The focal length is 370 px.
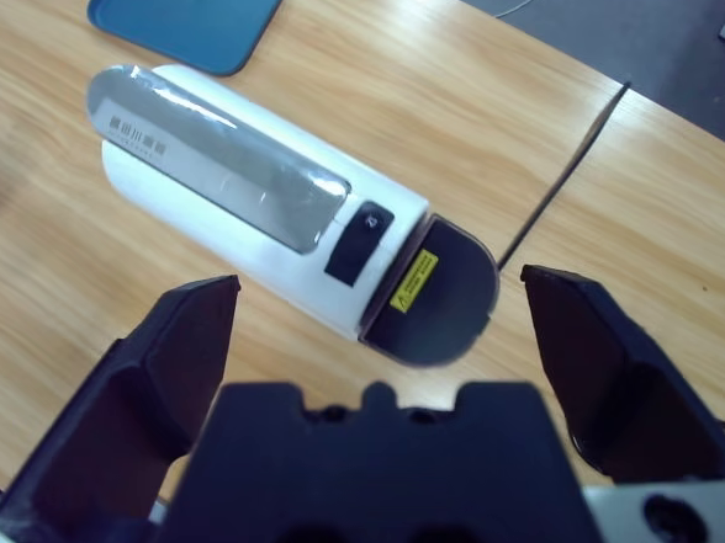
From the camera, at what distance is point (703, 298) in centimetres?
38.8

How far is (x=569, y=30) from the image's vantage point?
128.9cm

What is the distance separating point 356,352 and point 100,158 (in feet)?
1.312

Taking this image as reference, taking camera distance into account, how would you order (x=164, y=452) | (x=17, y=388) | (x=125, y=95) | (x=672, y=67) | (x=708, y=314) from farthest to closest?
(x=672, y=67) > (x=17, y=388) > (x=708, y=314) > (x=125, y=95) > (x=164, y=452)

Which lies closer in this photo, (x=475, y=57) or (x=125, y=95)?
(x=125, y=95)

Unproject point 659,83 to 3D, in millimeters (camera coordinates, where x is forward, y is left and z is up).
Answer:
(1239, -1018, 650)

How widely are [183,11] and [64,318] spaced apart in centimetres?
41.5

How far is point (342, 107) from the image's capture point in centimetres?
46.3

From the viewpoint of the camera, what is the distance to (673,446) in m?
0.061

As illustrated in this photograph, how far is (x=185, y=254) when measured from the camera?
0.444m

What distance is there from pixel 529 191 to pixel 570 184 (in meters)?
0.048

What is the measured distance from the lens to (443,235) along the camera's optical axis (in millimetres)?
255

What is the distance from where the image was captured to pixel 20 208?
0.471m

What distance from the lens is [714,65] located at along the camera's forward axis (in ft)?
4.055

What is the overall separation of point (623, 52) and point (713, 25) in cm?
38.6

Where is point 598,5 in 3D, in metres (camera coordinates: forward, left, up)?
(1.298, -0.835, 0.943)

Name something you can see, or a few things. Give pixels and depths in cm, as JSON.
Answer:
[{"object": "silver lid strip", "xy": [208, 150], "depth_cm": 21.8}, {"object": "small black button", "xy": [358, 241], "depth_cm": 20.6}]

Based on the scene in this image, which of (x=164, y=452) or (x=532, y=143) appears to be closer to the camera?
(x=164, y=452)
